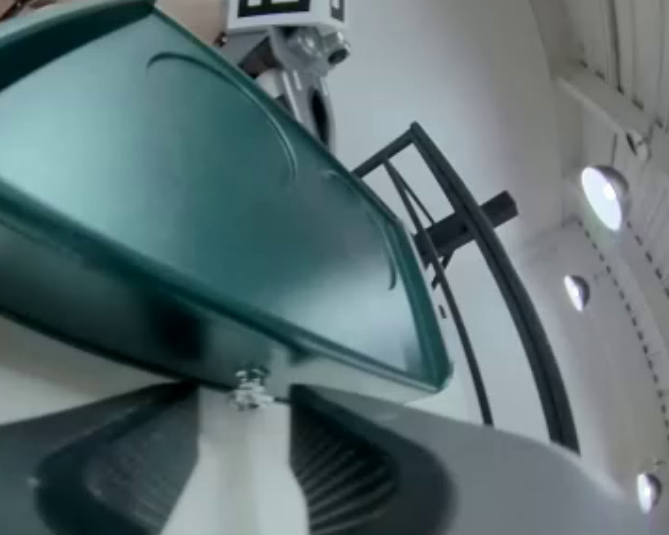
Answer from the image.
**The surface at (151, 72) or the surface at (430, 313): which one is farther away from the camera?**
The surface at (430, 313)

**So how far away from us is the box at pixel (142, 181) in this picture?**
5.6 centimetres

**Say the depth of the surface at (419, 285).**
18.6 centimetres

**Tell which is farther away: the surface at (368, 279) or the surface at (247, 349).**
The surface at (368, 279)

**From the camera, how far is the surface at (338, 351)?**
9.3 centimetres

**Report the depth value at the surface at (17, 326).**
5.4 centimetres

